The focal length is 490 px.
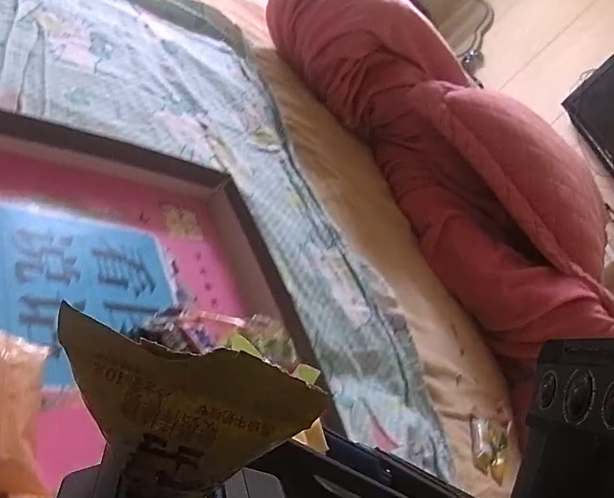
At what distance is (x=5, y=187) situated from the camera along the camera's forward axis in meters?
0.244

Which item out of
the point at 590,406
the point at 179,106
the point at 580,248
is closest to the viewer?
the point at 590,406

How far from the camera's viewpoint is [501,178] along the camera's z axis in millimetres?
721

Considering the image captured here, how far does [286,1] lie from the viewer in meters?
0.803

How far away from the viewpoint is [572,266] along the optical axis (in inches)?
25.89

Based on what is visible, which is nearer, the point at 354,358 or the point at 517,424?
the point at 354,358

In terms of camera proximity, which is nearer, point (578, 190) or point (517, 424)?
point (517, 424)

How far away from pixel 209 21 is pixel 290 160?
10.86 inches

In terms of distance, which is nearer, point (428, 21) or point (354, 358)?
point (354, 358)

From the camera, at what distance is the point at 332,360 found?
0.389 m

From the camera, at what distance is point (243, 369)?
6.8cm

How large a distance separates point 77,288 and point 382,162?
70.2 cm

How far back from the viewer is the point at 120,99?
1.296 feet

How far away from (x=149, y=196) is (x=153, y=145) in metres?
0.073

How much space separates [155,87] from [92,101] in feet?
0.341

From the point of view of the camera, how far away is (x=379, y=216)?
699 mm

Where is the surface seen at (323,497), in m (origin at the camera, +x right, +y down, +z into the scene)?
(0.007, 0.066, 0.122)

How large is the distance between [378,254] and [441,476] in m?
0.283

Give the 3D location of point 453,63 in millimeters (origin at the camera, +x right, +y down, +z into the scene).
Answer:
(300, -358, 888)

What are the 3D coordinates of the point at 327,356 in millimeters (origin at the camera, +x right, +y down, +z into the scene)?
(18, 85, 387)

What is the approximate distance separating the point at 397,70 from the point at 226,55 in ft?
1.015

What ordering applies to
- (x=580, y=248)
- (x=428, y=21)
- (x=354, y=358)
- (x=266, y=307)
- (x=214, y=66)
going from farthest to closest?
(x=428, y=21), (x=580, y=248), (x=214, y=66), (x=354, y=358), (x=266, y=307)

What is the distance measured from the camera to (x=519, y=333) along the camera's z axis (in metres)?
0.683
